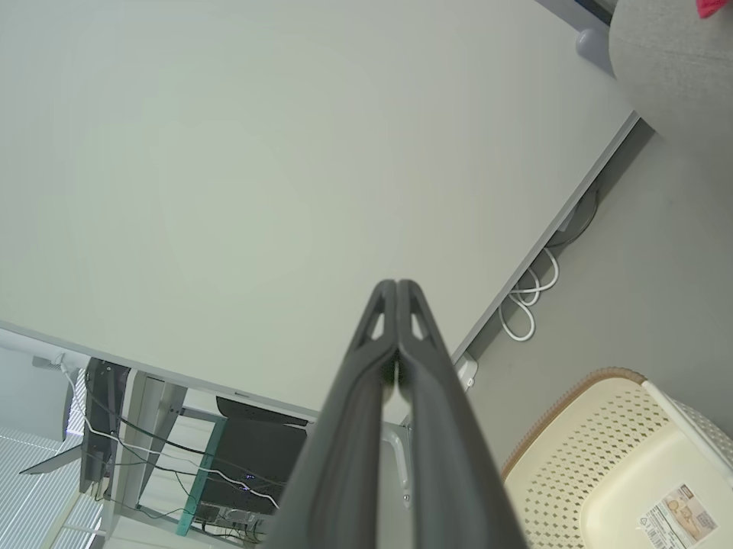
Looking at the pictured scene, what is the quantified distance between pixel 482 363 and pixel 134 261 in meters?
0.774

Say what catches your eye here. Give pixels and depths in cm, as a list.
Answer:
- basket [647, 466]: 44.5 cm

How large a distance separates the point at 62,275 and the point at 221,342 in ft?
1.049

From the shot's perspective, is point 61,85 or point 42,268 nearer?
point 61,85

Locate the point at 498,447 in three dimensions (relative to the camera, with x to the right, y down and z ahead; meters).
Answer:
(0.266, 0.352, 0.733)

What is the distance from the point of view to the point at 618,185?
2.208 feet

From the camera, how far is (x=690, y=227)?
1.669ft

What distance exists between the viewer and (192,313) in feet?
2.632

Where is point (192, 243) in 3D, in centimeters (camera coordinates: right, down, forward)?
(-32.3, -5.8, 72.0)

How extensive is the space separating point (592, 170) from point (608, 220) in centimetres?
10.2

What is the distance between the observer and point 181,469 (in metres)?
1.792

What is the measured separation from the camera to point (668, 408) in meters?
0.305

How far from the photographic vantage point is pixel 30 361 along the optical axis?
0.932 metres

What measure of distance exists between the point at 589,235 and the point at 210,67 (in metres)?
0.727

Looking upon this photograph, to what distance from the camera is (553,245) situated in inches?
31.03

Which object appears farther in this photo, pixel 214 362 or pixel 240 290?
pixel 214 362

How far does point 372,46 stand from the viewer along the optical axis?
0.550m

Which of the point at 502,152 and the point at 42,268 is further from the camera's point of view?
the point at 42,268
